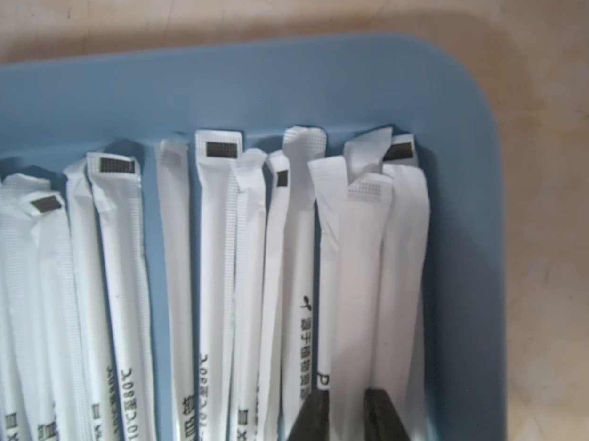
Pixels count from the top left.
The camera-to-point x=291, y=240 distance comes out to 4.4 inches.
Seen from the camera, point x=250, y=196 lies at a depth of 4.5 inches.
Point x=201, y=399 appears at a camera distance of 4.7 inches.
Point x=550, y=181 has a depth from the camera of 4.0 inches.
